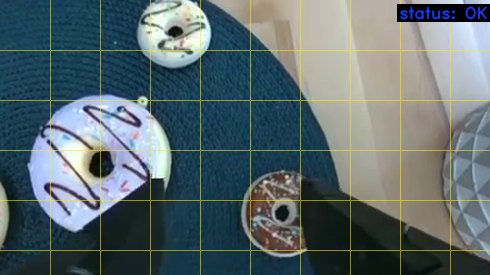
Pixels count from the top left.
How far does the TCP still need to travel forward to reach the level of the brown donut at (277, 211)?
0.097 m.
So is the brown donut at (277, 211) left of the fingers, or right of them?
Right.
